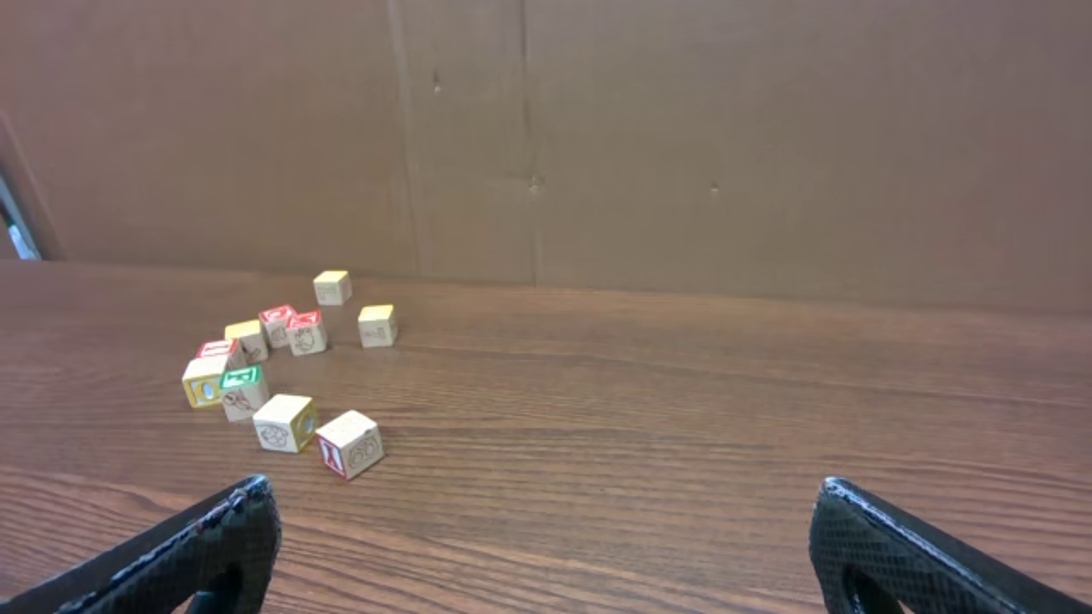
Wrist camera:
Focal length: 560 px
Of left or right, which half of the picture lacks the red-and-white block located at [304, 324]?
right
Which border of the image, right or left, is farther from the pale block located at [244, 389]?
right
After mirroring the image top-to-bottom, which would appear higher, the red-and-white block located at [304, 324] or the pale wooden letter cube located at [350, 442]?
the pale wooden letter cube
If you slide a sheet of paper down over the printed photo from its top edge, which of the pale wooden letter cube located at [350, 442] or the red-and-white block located at [304, 324] gets hidden first?
the red-and-white block
